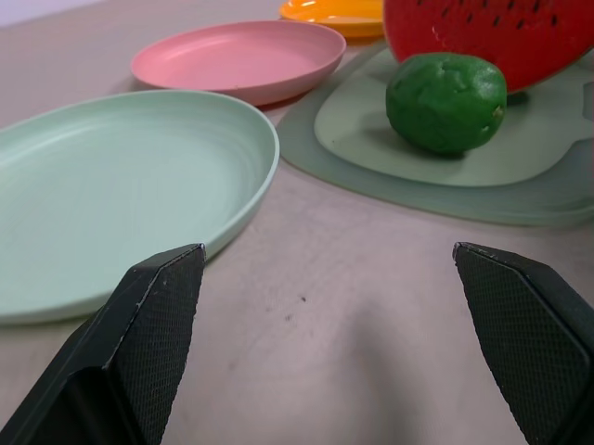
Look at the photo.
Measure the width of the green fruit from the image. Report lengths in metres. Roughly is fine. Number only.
0.06

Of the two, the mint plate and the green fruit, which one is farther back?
mint plate

